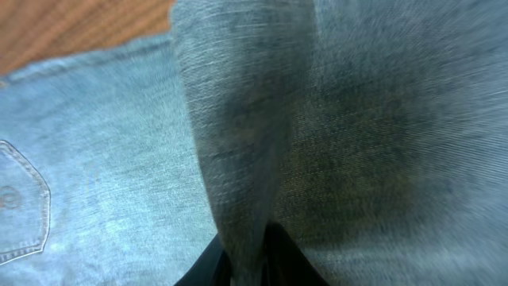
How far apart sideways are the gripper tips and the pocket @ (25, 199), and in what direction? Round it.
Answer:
left by 21 cm
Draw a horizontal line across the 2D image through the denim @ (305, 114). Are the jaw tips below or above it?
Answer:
below
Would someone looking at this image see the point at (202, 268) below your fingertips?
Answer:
yes
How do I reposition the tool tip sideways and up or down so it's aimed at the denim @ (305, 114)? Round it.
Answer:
right by 3 cm / up by 2 cm
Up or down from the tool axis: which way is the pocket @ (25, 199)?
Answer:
down
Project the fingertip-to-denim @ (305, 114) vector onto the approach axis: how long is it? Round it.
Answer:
about 8 cm
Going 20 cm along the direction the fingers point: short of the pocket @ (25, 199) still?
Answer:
no
